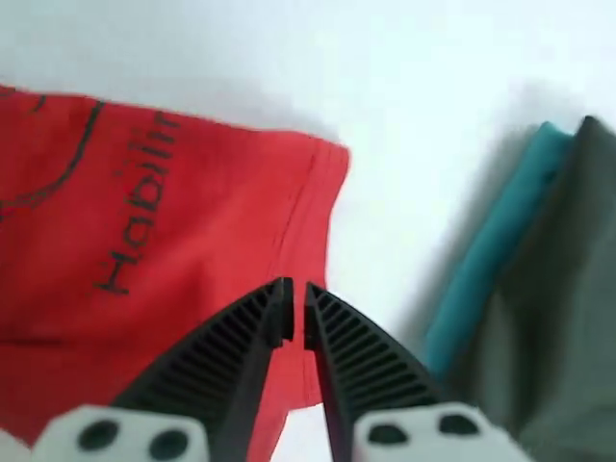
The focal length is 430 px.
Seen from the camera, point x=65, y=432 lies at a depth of 70 millimetres.
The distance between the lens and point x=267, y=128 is 199 millimetres.
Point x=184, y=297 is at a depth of 187 millimetres.
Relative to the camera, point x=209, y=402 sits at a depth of 83 millimetres.
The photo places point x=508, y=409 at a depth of 177 millimetres.
